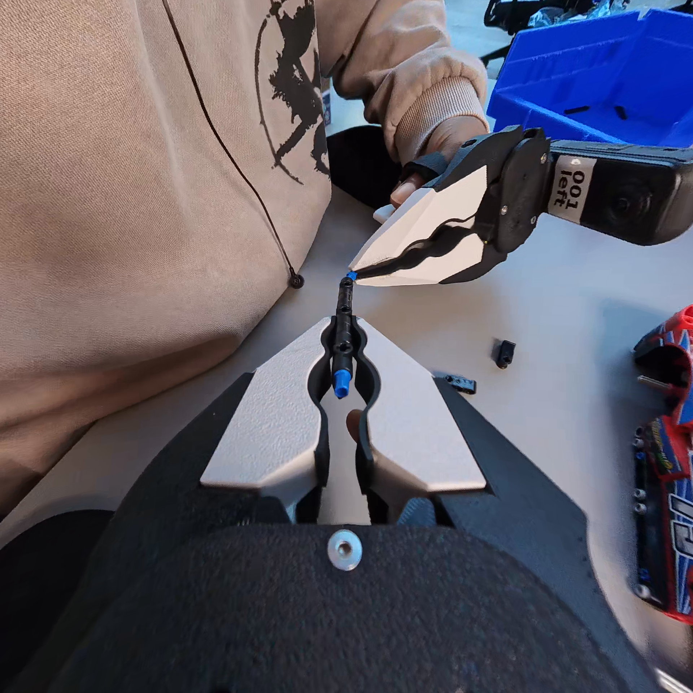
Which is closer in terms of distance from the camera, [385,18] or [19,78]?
[19,78]

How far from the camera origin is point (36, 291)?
0.417 feet

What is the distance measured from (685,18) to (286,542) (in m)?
0.755

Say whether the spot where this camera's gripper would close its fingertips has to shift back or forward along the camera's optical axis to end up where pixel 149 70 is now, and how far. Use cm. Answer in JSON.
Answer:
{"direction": "back", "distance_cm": 2.3}

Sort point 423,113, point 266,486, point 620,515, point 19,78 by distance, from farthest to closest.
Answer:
point 423,113 > point 620,515 > point 19,78 > point 266,486

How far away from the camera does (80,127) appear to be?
0.116 m

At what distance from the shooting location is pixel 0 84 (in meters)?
0.096

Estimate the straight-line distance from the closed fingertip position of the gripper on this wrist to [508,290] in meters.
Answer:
0.181

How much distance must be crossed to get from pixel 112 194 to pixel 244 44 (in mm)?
132

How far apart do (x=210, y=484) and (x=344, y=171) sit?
358 mm

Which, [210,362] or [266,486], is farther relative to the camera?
[210,362]

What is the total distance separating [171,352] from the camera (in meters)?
0.186

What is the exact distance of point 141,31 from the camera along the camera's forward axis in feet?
0.405

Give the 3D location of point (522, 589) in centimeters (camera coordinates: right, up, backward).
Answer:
(2.7, -3.8, -4.5)

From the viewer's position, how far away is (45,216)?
118mm

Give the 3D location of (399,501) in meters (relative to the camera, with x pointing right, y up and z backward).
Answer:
(0.013, -0.038, -0.072)

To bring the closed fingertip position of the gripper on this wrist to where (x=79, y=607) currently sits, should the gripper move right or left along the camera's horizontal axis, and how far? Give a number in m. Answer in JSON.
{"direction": "left", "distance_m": 0.042}

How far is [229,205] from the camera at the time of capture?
0.669 feet

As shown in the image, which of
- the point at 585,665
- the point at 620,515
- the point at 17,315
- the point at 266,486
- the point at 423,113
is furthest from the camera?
the point at 423,113

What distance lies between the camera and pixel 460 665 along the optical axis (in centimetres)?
3.8

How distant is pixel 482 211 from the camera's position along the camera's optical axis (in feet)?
0.669

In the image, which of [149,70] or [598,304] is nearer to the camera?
[149,70]

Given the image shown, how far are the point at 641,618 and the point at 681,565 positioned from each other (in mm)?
32

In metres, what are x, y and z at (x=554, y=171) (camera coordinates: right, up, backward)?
(0.143, 0.121, -0.201)

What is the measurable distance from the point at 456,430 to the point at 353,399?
127mm

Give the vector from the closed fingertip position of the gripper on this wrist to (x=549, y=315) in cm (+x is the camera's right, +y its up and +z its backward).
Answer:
(16.9, 1.2, -9.0)

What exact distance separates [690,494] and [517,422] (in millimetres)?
81
